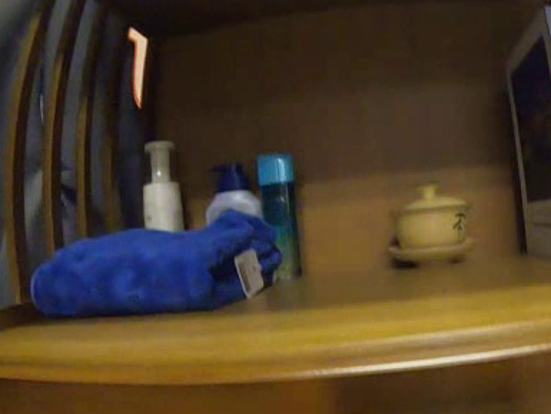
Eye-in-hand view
**Question:** Need depth of the point at (106, 341) from the camera.
1) 23 centimetres
2) 99 centimetres
3) 48 centimetres
4) 11 centimetres
**Answer:** 1

**Question:** Looking at this photo, is the small lidded teacup near (430, 224) farther from the camera than the folded blue towel near (155, 270)?
1) Yes
2) No
**Answer:** 1

**Question:** Does the wooden cabinet near (391, 410) lie farther from the camera than the point at (392, 73)?
1) Yes
2) No
**Answer:** 2

**Question:** Depth of the point at (414, 9) from the viewer?
1) 99 centimetres
2) 58 centimetres
**Answer:** 2

**Question:** Could you estimate how far the point at (118, 89) is from the camera?
1) 56 centimetres
2) 13 centimetres
3) 27 centimetres
4) 115 centimetres
**Answer:** 1

**Question:** What depth would a depth sensor at the camera report for the point at (347, 191)?
1) 30 centimetres
2) 58 centimetres
**Answer:** 2

**Question:** Which is nearer to us in this shot, the point at (246, 411) or the point at (428, 255)?
1) the point at (246, 411)
2) the point at (428, 255)
**Answer:** 1

